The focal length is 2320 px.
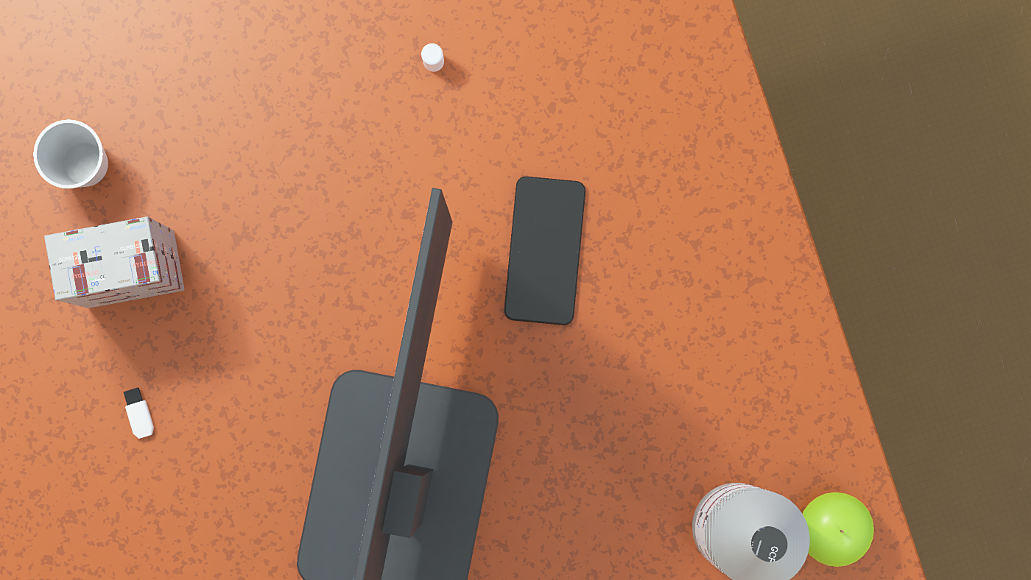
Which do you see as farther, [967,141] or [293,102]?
[967,141]

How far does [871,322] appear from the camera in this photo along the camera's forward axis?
3212 millimetres

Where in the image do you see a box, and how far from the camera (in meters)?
[114, 263], 2.160 meters

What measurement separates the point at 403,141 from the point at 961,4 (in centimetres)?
118.8

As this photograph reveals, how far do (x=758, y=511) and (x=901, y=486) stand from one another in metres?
1.20

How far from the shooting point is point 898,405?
3.21 meters

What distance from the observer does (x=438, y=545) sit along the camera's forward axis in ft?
7.55

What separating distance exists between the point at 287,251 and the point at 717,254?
43.1 cm

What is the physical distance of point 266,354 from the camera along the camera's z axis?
2323mm

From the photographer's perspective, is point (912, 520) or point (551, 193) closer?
point (551, 193)

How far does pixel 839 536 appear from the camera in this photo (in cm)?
224.7

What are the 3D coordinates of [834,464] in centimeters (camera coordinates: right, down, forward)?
(31.8, 17.4, 231.7)

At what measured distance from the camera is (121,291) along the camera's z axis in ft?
7.23

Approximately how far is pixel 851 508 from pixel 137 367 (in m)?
0.72

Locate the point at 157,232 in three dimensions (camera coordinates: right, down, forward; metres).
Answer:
(-0.340, -0.055, 2.212)

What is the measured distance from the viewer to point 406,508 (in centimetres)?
203.6

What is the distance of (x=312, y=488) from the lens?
90.79 inches

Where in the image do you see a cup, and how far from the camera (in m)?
(70, 155), 2.330 m

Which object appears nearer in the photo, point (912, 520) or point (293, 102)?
point (293, 102)
